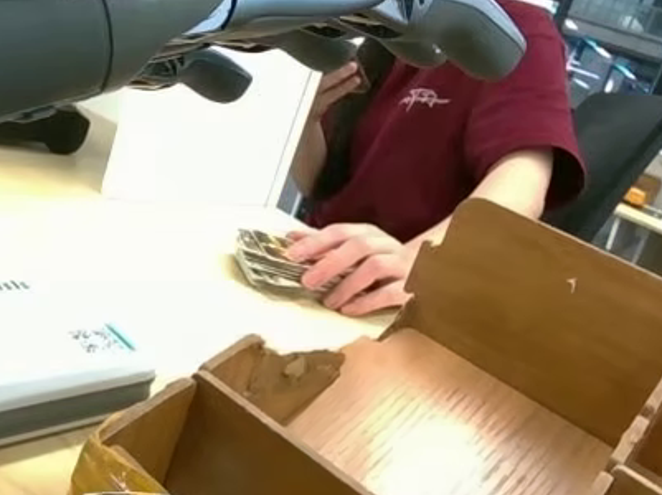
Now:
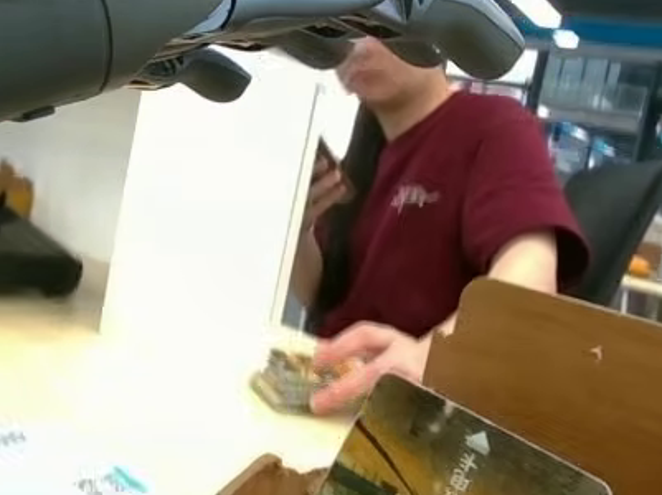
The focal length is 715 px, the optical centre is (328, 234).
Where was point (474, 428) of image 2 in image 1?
moved
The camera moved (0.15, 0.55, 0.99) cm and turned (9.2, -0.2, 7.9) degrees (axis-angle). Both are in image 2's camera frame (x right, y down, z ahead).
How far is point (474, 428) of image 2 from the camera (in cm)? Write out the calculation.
Same point in image 1: it moved, so can't triangulate
Depth by eye ≈ 15.5 cm
